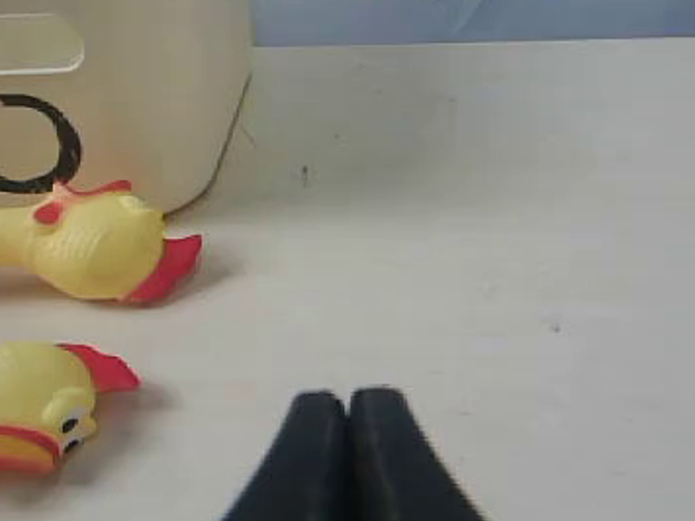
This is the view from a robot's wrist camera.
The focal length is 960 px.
Question: the depth at the spot at (668, 283)? Give it in cm. Just the number.
Answer: 44.1

Question: Which is farther from the spot the photo was taken from, the spot at (120, 59) or the spot at (631, 502)?
Answer: spot at (120, 59)

Question: What distance separates the spot at (118, 330) from the camera? Give it in cm. Just the number.
Answer: 43.5

